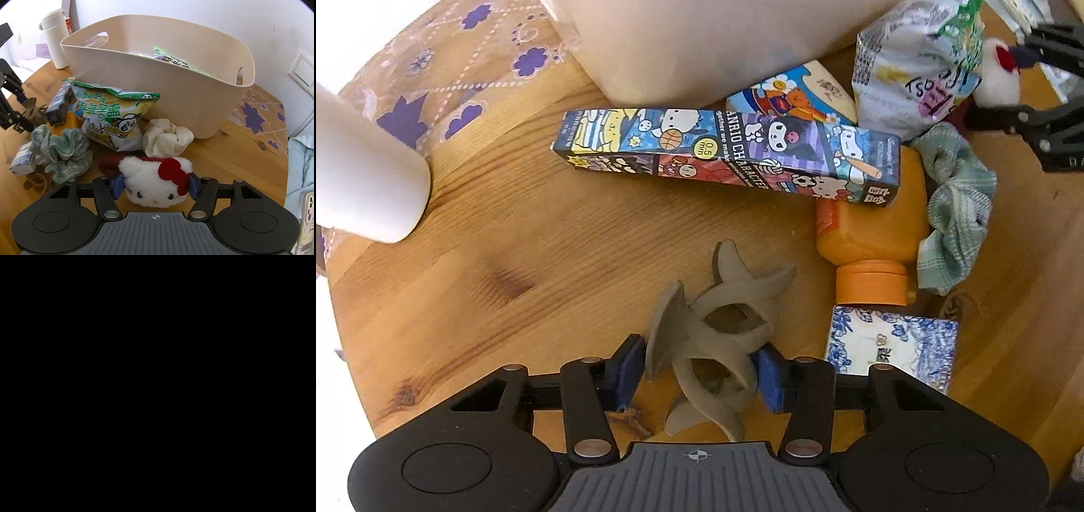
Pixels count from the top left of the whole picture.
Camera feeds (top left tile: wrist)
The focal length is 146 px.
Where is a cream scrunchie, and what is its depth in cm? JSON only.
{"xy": [167, 139], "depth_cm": 14.7}
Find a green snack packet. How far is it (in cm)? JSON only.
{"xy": [172, 59], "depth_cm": 20.1}
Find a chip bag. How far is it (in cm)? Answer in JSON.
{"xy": [115, 115], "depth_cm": 12.6}
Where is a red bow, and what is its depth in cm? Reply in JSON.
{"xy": [170, 170], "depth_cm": 11.0}
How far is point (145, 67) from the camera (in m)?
0.129
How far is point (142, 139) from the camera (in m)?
0.164
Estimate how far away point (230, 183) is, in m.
0.183
